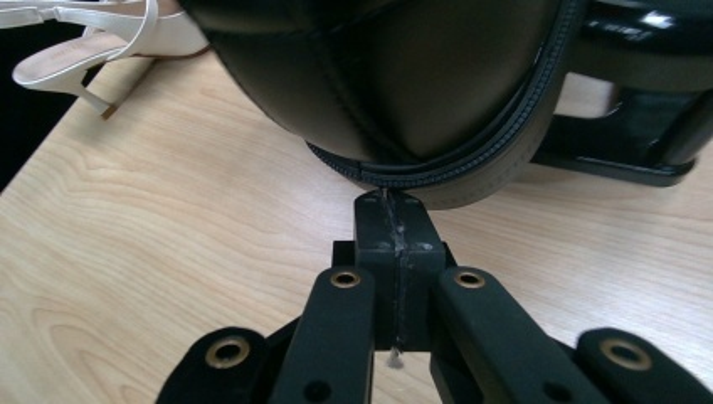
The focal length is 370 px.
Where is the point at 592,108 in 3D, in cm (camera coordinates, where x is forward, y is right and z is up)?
(21.7, 14.2, 5.6)

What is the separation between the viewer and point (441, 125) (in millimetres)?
81

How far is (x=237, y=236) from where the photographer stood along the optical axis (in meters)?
0.26

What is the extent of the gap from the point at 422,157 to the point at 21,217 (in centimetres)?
41.1

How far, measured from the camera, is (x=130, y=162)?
0.32m

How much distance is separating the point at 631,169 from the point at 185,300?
27.9 centimetres

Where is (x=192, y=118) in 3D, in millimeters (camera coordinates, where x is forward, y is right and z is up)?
(323, -145, 74)

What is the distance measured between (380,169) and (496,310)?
4.9 cm

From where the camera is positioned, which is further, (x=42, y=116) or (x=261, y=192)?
(x=42, y=116)

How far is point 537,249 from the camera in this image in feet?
0.64

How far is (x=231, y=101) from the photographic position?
0.32 metres

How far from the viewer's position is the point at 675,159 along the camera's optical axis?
0.600 ft

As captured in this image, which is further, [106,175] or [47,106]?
[47,106]

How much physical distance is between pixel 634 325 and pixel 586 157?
8.7 cm

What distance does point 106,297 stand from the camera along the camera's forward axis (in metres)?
0.27

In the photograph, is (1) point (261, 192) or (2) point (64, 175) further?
(2) point (64, 175)

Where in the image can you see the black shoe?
(404, 76)

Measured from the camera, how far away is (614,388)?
5.1 cm
